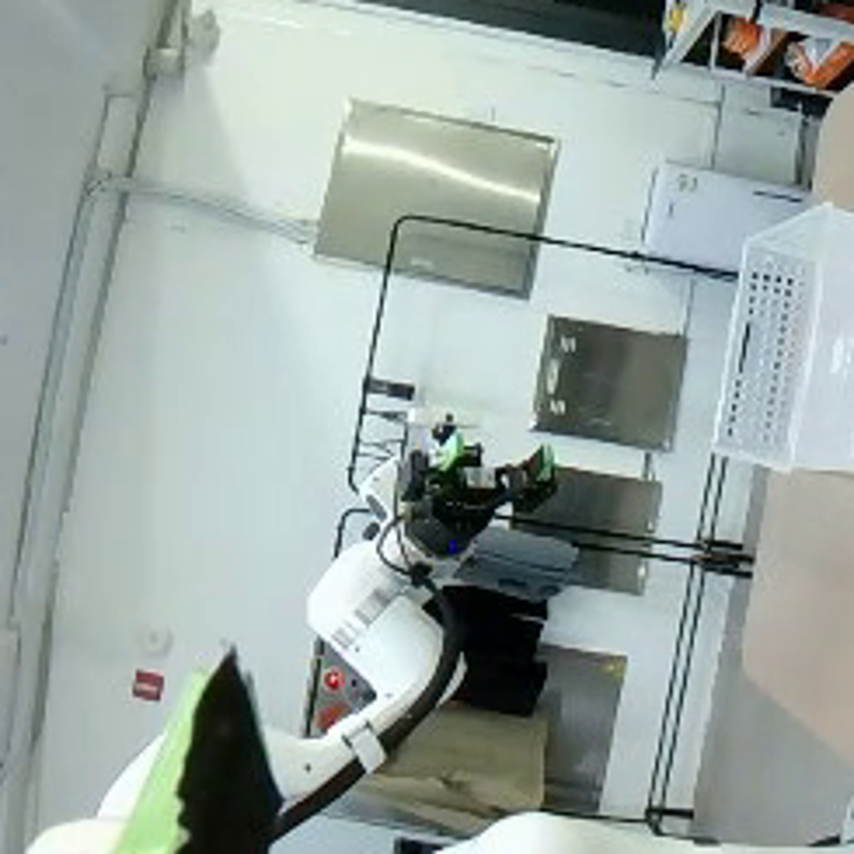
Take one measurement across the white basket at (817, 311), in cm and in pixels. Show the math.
Actual size ≈ 20.1 cm
Edge pixels: (795, 468), (832, 206)
Size in the image = √((832 - 795)² + (468 - 206)²) = 265 px
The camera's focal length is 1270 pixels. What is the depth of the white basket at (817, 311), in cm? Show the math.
Distance from the camera = focal length · actual size / size in the image = 1270 · 20.1 / 265 = 96.3 cm
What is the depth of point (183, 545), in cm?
406.2
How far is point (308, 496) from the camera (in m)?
4.135
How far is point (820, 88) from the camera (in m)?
3.573
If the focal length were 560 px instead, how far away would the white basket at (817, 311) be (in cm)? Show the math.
Distance from the camera = focal length · actual size / size in the image = 560 · 20.1 / 265 = 42.5 cm
